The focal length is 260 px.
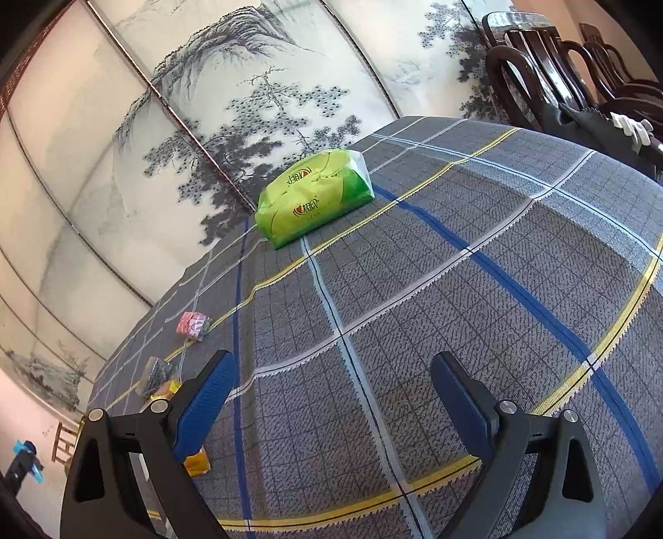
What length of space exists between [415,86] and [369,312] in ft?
2.500

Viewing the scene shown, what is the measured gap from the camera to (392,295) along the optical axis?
0.553ft

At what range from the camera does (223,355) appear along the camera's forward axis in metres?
0.099

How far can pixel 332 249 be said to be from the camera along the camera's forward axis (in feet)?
0.800

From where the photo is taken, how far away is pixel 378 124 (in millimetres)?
621

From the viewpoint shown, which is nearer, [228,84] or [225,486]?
[225,486]

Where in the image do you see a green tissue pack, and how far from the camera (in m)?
(315, 199), 0.262 m

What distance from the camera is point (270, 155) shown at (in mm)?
579

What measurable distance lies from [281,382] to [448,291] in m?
0.126

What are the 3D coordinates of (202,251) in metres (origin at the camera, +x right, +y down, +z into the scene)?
(-0.376, -0.085, 0.662)

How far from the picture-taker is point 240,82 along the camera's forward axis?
0.450 metres

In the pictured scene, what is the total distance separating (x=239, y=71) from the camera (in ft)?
1.421

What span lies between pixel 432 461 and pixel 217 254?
1.576ft

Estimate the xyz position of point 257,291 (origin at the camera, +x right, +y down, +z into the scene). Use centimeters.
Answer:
(-7.9, 1.1, 25.8)

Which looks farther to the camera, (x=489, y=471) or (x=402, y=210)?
(x=402, y=210)

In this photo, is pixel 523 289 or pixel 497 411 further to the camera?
pixel 523 289

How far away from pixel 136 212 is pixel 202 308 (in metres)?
0.474

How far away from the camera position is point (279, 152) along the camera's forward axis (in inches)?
22.94
